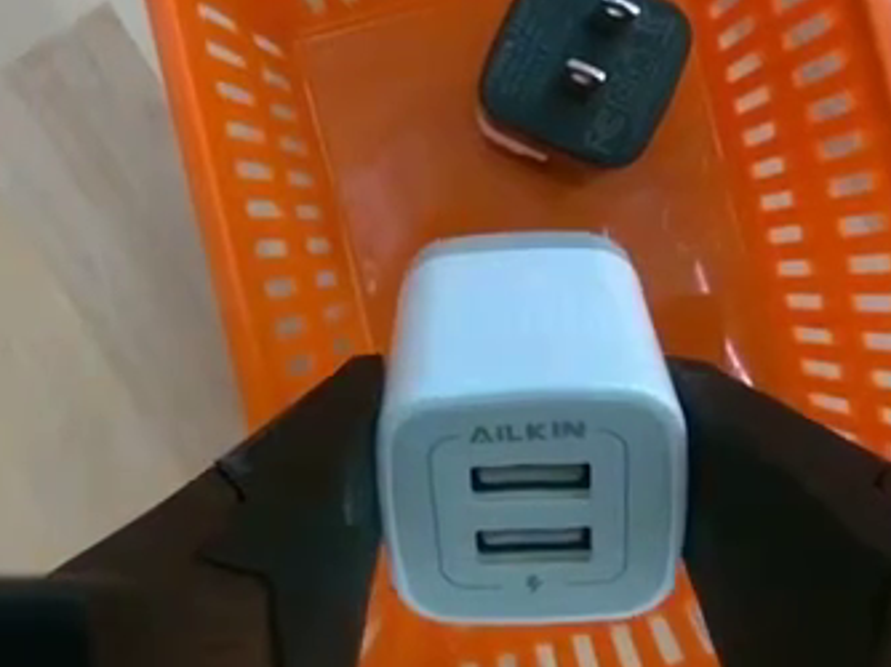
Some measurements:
The true length of the white USB charger block at pixel (529, 422), not its pixel size, is 47 millimeters.
The white USB charger block at pixel (529, 422) is approximately 31 millimeters in width.
The Euclidean distance from the white USB charger block at pixel (529, 422) to the small black plug adapter at pixel (596, 36) measures 84 millimeters.
Of the white USB charger block at pixel (529, 422) and the small black plug adapter at pixel (596, 36), the camera is farther from the small black plug adapter.
